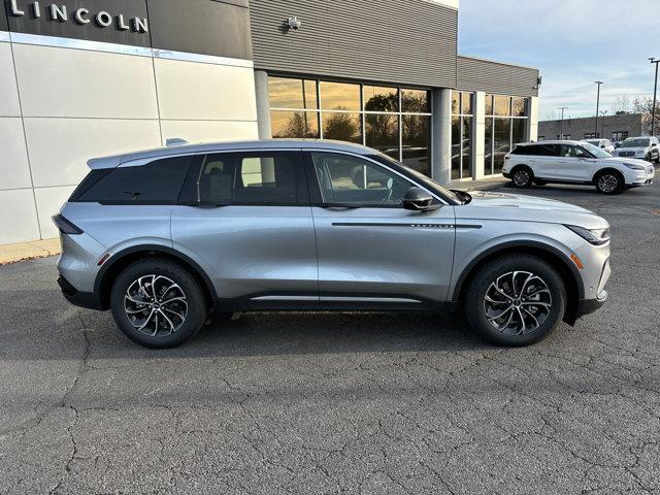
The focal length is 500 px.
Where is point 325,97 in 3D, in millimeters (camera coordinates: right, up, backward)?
(-142, 4593, -15234)

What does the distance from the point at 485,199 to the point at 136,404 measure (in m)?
3.37

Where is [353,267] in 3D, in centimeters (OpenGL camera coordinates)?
(20, -17, -421)

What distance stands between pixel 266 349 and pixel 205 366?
1.86 feet

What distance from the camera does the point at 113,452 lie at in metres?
2.94

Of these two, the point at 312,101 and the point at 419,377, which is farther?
the point at 312,101

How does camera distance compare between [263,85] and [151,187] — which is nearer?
[151,187]

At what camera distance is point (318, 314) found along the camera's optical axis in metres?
5.25

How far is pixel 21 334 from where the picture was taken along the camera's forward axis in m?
4.94

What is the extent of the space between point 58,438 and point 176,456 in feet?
2.72

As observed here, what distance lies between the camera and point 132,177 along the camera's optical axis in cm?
441

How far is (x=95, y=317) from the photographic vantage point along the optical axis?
5.36m

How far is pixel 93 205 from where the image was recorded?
439 cm

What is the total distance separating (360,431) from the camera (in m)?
3.08

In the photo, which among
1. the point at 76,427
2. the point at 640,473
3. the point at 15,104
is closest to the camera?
the point at 640,473

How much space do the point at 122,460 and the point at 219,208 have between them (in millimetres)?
2126

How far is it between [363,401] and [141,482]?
1472 mm

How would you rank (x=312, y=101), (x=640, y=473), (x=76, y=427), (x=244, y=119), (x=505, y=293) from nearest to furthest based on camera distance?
(x=640, y=473)
(x=76, y=427)
(x=505, y=293)
(x=244, y=119)
(x=312, y=101)

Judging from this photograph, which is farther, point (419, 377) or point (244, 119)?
point (244, 119)

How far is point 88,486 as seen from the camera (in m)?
2.64

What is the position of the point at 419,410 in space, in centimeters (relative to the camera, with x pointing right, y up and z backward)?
(59, -108, -330)

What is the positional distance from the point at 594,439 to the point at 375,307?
1885 millimetres

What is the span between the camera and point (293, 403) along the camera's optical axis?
344cm
